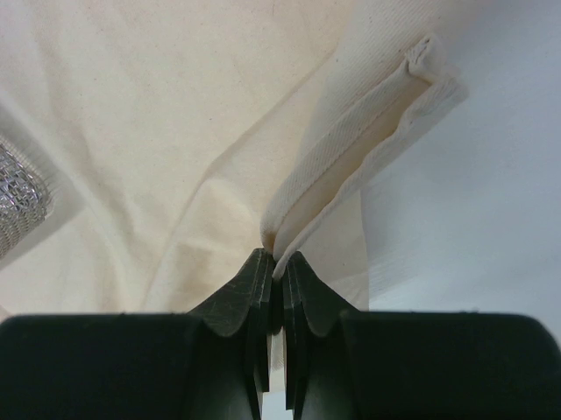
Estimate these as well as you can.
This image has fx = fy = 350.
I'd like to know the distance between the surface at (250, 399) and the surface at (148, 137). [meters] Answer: 0.198 m
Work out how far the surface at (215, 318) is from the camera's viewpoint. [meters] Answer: 0.073 m
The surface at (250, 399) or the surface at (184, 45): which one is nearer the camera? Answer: The surface at (250, 399)
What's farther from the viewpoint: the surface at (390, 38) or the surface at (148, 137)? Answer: The surface at (148, 137)
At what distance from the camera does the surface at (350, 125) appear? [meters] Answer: 0.159 m
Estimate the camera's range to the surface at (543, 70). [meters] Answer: 0.173 m
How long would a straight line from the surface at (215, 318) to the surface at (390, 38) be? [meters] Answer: 0.161 m
